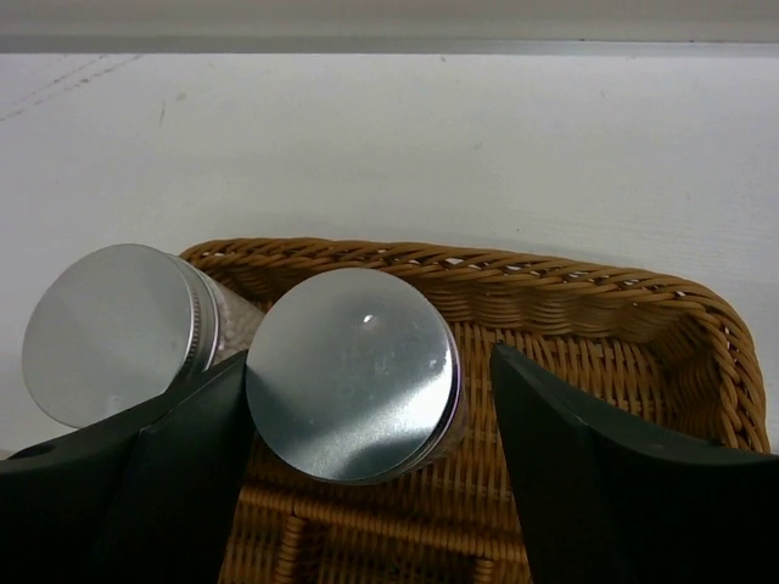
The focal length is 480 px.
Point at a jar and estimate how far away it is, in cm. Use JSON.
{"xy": [134, 321], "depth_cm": 14.1}
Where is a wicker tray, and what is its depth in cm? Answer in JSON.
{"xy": [648, 341], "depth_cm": 24.8}
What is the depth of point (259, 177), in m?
0.347
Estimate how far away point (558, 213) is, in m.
0.300
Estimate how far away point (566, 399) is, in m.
0.097
